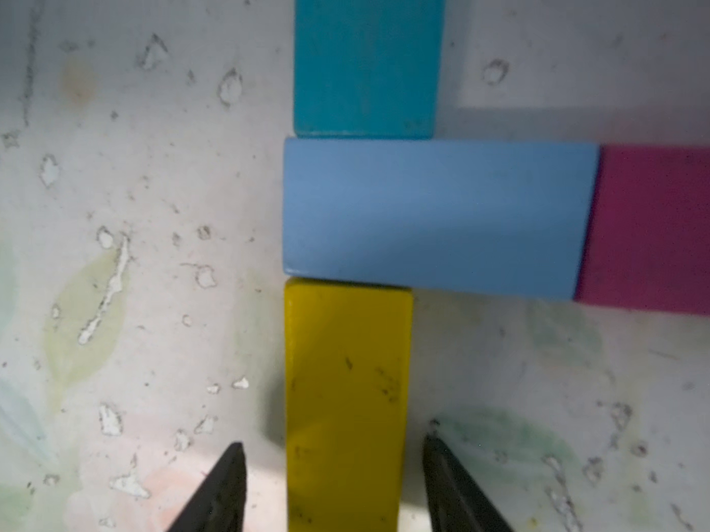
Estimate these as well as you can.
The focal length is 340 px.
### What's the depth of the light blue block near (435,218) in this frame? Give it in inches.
2.7 inches.

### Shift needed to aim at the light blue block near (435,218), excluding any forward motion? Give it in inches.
Right by 0.7 inches; up by 2.5 inches.

